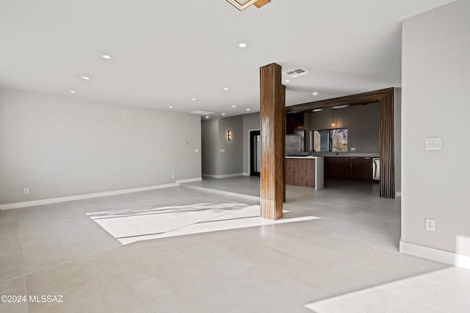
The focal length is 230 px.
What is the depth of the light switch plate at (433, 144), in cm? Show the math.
Opposite edges: (425, 143), (441, 143)
Actual size ≈ 18.2 cm
Size in pixels = 441 - 425 = 16 px
Depth = focal length · actual size / size in pixels = 230 · 18.2 / 16 = 261.6 cm
